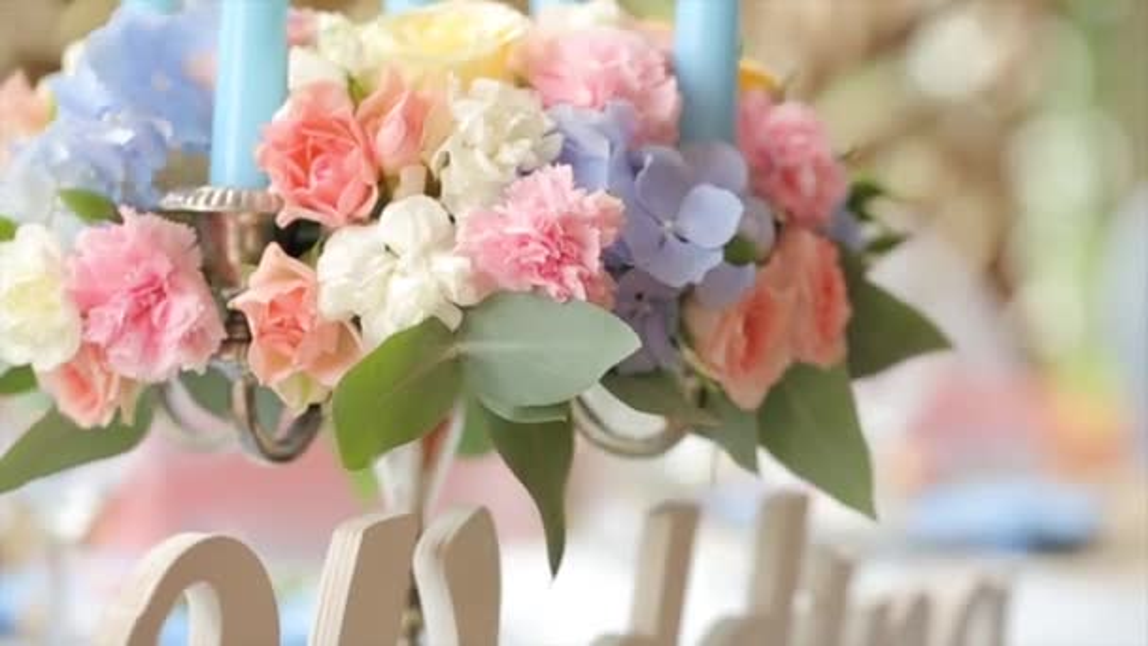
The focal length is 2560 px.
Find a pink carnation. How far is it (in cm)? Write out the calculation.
Position in the image: (144, 297)
Opposite edges: (106, 227), (184, 369)
Apparent span = √((184 − 106)² + (369 − 227)²) = 162 px
Actual span ≈ 4.9 cm
Distance from the camera = focal length × actual span / apparent span = 2560 × 4.9 / 162 = 77.4 cm
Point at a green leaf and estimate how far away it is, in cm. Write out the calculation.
Position in the image: (540, 348)
Opposite edges: (463, 354), (639, 342)
Apparent span = √((639 − 463)² + (354 − 342)²) = 176 px
Actual span ≈ 5.2 cm
Distance from the camera = focal length × actual span / apparent span = 2560 × 5.2 / 176 = 75.6 cm
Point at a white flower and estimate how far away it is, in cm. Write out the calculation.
Position in the image: (397, 271)
Opposite edges: (320, 291), (465, 257)
Apparent span = √((465 − 320)² + (291 − 257)²) = 149 px
Actual span ≈ 4.4 cm
Distance from the camera = focal length × actual span / apparent span = 2560 × 4.4 / 149 = 75.6 cm
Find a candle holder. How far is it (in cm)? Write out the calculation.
Position in the image: (225, 274)
Opposite edges: (216, 187), (265, 459)
Apparent span = √((265 − 216)² + (459 − 187)²) = 276 px
Actual span ≈ 8.6 cm
Distance from the camera = focal length × actual span / apparent span = 2560 × 8.6 / 276 = 79.8 cm
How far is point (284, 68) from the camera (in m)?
0.82
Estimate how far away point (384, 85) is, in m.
0.79
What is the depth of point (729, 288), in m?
0.83
